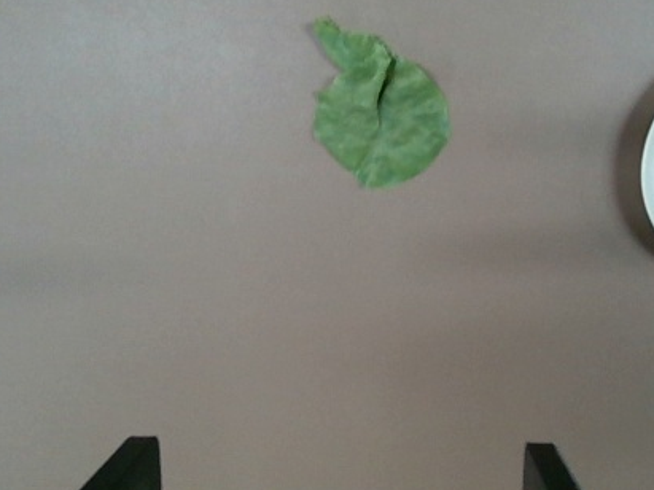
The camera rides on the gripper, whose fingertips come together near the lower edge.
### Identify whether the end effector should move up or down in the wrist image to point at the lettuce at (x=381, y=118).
up

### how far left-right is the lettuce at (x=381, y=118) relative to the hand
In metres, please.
right by 0.009 m

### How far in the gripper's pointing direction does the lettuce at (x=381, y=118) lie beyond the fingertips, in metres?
~0.360 m

